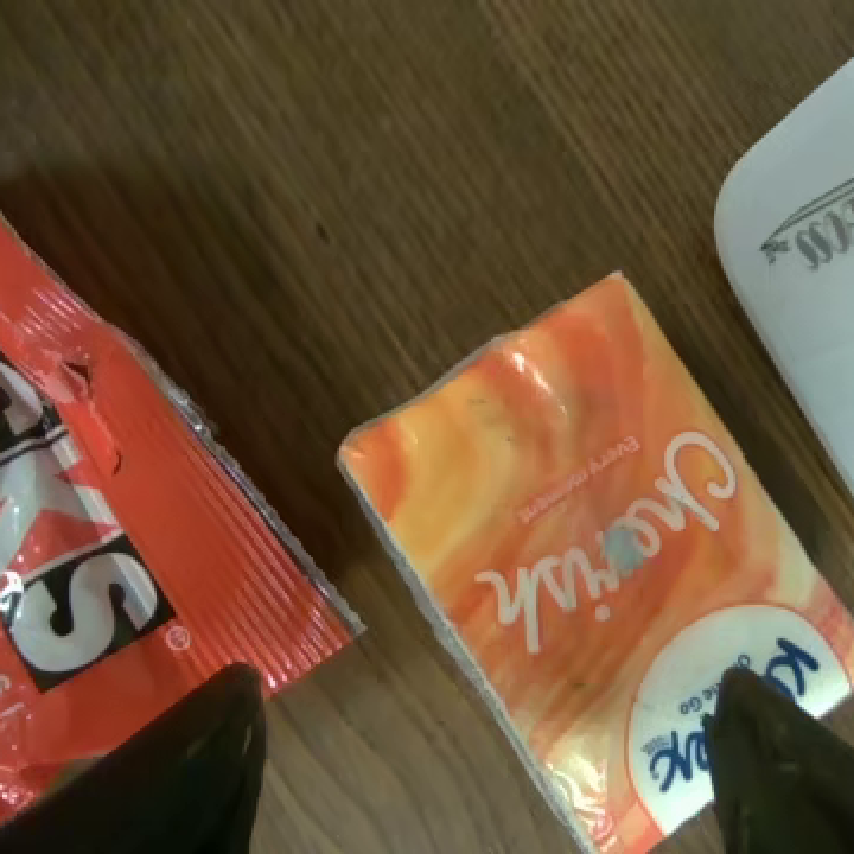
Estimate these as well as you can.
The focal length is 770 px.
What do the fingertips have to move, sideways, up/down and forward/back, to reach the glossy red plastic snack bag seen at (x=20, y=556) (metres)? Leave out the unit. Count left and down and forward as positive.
+0.066, -0.008, +0.020

